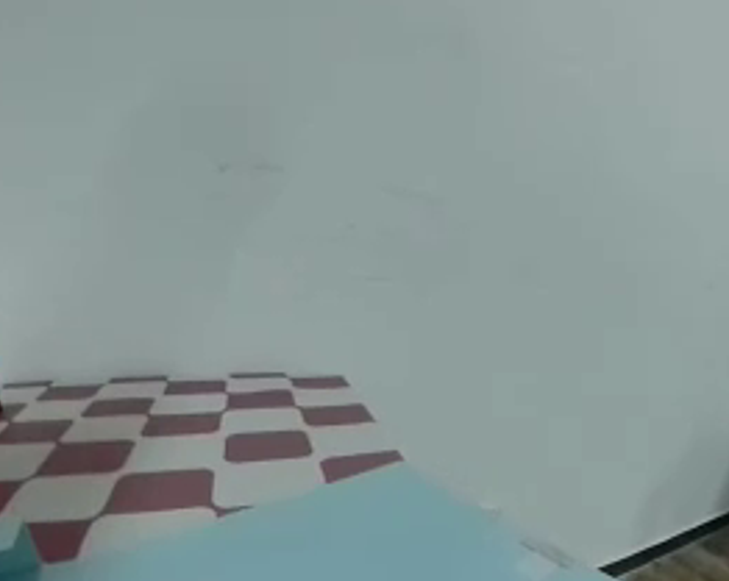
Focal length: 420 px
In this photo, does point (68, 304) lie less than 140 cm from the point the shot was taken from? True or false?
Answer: true
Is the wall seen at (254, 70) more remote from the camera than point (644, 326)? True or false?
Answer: false
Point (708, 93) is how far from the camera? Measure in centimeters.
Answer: 89.7 cm
